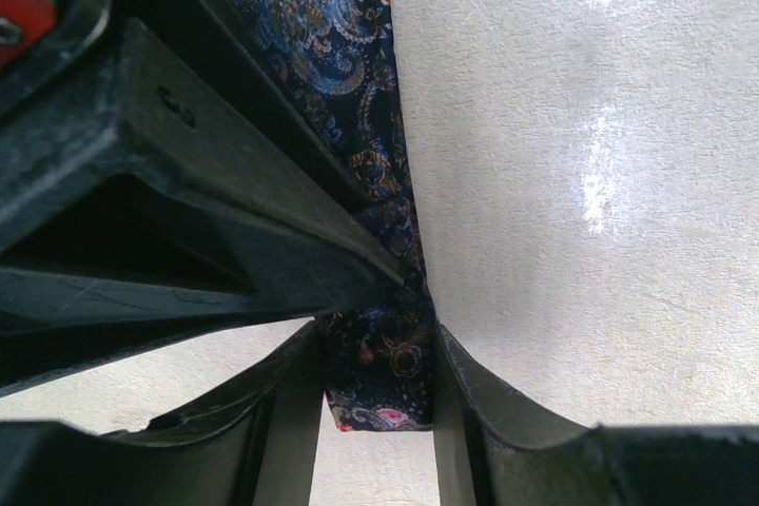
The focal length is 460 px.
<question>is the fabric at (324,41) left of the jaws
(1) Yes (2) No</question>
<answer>1</answer>
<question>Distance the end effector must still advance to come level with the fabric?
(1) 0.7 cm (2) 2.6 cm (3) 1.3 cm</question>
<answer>2</answer>
